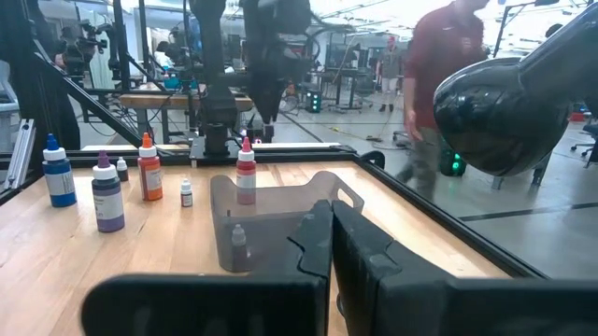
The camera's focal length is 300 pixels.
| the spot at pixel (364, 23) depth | 13.7 feet |
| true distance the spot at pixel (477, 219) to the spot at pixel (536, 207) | 2.3 feet |
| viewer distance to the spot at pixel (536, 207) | 8.2 feet |
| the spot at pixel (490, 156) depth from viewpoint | 1.0 feet |
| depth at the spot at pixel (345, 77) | 14.6 feet |
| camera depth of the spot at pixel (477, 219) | 7.4 feet |
